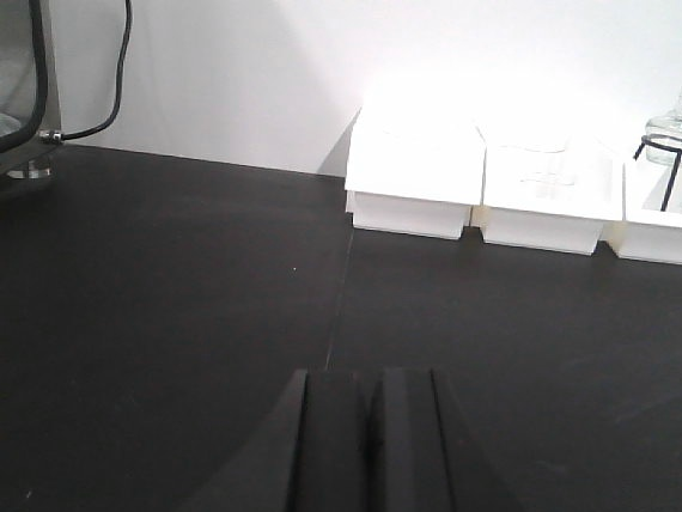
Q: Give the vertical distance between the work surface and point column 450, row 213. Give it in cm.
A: 3.3
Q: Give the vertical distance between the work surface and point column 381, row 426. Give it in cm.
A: 19.0
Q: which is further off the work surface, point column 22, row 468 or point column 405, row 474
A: point column 405, row 474
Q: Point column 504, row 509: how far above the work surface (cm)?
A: 19.4
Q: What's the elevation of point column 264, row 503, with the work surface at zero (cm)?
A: 19.3
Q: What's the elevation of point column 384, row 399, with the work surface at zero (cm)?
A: 19.0
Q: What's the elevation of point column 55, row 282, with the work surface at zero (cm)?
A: 0.0
